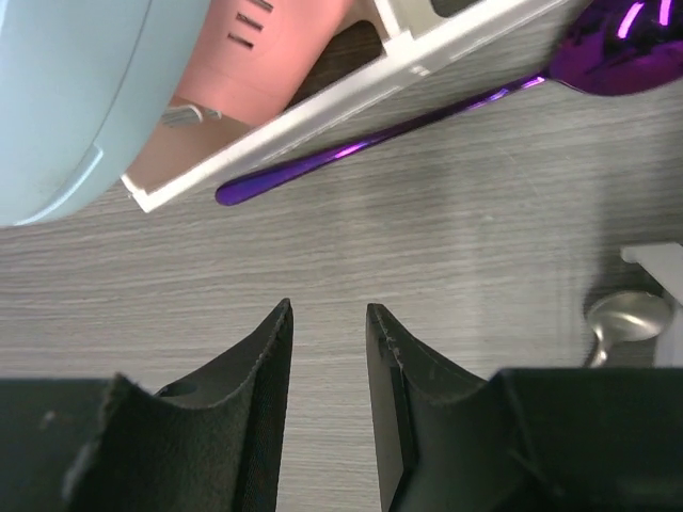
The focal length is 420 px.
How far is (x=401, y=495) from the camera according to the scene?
0.250ft

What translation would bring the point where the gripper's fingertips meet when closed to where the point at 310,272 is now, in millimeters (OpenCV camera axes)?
(-13, -11, 65)

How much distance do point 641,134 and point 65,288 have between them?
311mm

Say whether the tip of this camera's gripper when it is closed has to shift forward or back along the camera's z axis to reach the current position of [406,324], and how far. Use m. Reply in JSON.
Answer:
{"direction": "forward", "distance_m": 0.063}

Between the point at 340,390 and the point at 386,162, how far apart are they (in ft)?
0.43

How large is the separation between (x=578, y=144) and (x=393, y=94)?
0.250ft

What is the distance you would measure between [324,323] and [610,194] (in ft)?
0.47

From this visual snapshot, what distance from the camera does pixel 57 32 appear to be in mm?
73

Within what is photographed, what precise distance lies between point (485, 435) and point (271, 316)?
9.7 centimetres

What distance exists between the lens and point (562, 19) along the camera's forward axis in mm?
150

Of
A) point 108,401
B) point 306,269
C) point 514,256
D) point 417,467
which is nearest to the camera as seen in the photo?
point 108,401

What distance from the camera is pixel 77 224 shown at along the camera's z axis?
0.780 feet

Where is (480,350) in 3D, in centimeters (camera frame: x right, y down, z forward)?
(6.9, 4.6, 20.8)

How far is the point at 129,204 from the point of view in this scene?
0.736 ft

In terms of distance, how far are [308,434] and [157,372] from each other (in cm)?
10.5

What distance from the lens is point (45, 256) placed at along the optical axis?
0.25 meters

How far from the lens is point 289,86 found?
13.4 centimetres

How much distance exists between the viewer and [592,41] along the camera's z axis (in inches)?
5.32

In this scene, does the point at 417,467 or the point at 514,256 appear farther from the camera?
the point at 514,256

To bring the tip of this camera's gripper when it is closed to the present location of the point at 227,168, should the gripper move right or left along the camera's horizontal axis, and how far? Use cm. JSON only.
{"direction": "left", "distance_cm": 2.8}

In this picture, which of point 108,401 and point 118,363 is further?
point 118,363

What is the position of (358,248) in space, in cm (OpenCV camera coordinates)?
(0.7, -0.5, 20.3)

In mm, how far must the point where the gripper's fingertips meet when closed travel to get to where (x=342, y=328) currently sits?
76

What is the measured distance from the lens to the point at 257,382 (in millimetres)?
80

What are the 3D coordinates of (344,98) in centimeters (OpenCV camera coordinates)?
(0.0, -3.7, 9.6)

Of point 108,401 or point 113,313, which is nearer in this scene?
point 108,401

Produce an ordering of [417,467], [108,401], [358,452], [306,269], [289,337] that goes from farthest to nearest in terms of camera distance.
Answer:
[358,452] → [306,269] → [289,337] → [417,467] → [108,401]
